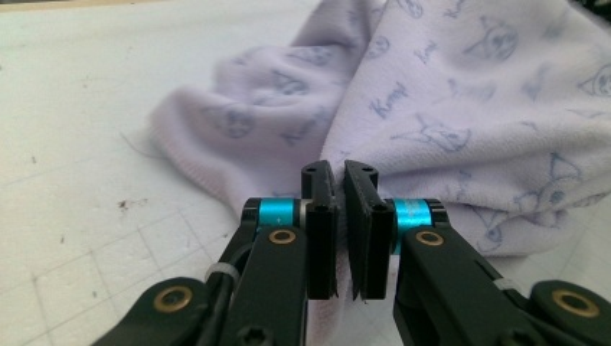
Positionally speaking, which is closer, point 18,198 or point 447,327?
point 447,327

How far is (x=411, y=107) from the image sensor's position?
0.151 m

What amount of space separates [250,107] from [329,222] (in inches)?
4.01

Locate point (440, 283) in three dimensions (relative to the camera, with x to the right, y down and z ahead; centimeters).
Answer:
(2.5, 2.0, 5.8)

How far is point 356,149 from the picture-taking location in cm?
12.9

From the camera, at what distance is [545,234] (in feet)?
0.515

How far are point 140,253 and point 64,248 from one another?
0.031 meters

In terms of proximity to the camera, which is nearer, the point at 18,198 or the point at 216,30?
the point at 18,198

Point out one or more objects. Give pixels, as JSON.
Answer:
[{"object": "cloth", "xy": [460, 94]}]

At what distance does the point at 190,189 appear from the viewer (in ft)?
0.539

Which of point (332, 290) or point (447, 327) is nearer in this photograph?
point (447, 327)

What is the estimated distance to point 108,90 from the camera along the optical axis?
211 mm

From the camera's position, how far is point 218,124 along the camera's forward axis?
6.48 inches

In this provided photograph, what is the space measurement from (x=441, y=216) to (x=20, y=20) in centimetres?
34.7

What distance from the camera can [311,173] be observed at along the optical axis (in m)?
0.097

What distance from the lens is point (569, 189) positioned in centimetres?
13.0

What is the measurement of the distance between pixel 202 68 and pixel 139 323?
0.767 ft

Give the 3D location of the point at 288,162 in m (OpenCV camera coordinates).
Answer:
(-0.009, -0.006, 0.161)
